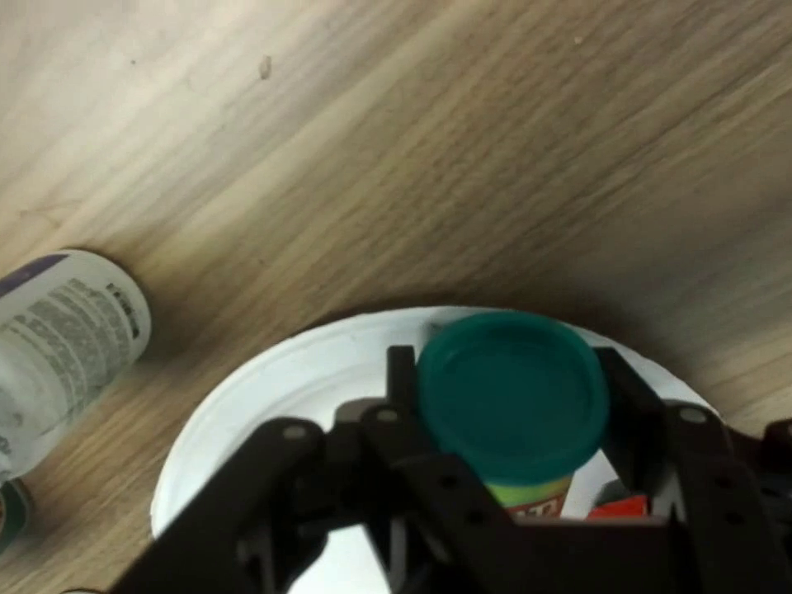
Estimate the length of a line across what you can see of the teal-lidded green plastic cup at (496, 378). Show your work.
Real span ≈ 4.8 cm
Opposite edges: (443, 329), (585, 462)
Span in the image = √((585 - 443)² + (462 - 329)²) = 195 px
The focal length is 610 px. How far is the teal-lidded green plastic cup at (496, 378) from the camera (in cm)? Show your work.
Depth = focal length × real span / span in the image = 610 × 4.8 / 195 = 15.0 cm
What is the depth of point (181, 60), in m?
0.173
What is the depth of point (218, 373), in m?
0.217
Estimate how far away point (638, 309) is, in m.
0.190
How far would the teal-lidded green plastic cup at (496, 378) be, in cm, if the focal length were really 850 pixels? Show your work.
Depth = focal length × real span / span in the image = 850 × 4.8 / 195 = 20.9 cm
